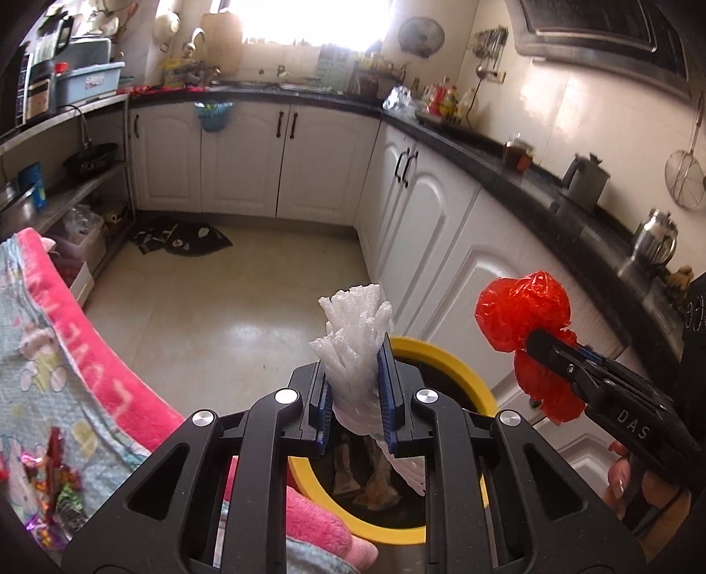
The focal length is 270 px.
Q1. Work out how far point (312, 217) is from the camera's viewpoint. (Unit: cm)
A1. It's about 138.9 cm away.

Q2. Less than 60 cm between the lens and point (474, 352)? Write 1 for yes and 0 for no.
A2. 1

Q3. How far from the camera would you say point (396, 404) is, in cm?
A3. I'd estimate 7.4 cm.

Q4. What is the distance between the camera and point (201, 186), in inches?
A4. The camera is 45.5 in from point (201, 186).

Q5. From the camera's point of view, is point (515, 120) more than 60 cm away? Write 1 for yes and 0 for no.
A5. 1

